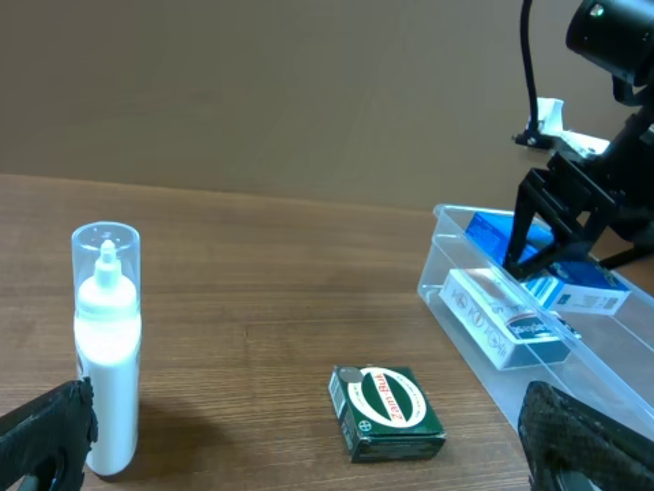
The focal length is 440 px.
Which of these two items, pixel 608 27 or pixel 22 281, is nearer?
pixel 608 27

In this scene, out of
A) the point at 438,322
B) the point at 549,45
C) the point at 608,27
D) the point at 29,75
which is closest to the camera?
the point at 608,27

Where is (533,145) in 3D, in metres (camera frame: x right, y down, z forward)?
(0.173, -0.084, 0.377)

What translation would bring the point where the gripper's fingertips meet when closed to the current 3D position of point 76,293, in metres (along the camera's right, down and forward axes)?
(-0.108, -0.012, 0.099)

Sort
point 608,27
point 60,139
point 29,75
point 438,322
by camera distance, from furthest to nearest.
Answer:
point 60,139 → point 29,75 → point 438,322 → point 608,27

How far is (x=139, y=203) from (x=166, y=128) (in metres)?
0.101

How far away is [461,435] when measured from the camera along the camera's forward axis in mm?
328

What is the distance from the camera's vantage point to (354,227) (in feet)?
1.988

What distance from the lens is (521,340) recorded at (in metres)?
0.340

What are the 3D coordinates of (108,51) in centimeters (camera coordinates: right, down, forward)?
(-24.7, -21.9, 48.7)

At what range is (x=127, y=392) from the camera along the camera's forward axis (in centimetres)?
21.8

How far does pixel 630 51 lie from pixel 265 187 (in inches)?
17.35

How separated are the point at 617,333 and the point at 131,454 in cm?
39.9

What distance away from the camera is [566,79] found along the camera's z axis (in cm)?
64.9

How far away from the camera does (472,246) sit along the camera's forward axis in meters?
0.398

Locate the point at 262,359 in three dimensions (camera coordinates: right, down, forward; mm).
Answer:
(-52, 91, 350)

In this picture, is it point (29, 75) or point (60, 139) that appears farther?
point (60, 139)

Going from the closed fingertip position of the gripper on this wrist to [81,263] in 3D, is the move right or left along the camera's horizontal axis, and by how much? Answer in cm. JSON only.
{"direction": "left", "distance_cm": 10.5}

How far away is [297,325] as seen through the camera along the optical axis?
0.398 meters

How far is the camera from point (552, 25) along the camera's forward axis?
0.599 m

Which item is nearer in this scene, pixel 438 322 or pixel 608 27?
pixel 608 27

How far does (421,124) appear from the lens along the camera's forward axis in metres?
0.632

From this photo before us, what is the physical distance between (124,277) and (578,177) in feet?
0.979

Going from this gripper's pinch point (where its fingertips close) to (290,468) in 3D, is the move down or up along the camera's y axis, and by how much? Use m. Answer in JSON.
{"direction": "down", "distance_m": 0.105}

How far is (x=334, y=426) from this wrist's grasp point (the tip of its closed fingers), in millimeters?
234

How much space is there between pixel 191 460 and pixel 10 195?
39.9 centimetres

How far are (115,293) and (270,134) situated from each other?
16.86 inches
